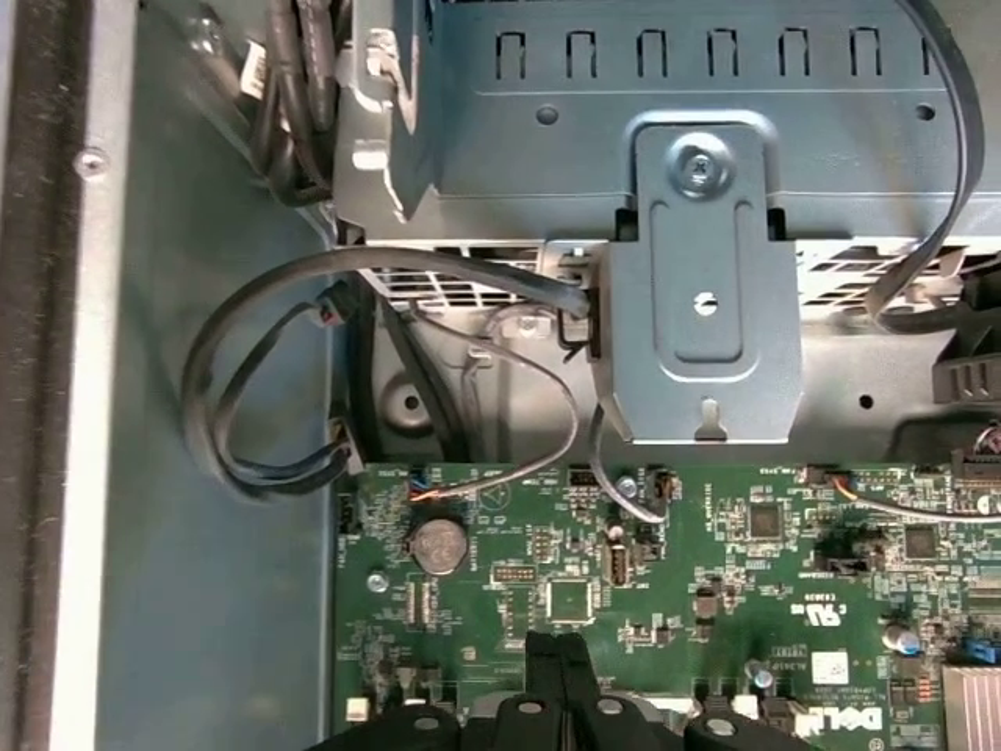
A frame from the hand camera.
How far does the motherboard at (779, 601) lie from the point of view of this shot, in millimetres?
Roughly 230 millimetres.
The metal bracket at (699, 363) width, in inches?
The metal bracket at (699, 363): about 1.9 inches.
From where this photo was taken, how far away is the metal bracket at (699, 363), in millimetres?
About 156 millimetres.
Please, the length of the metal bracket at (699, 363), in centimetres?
8.2 centimetres.
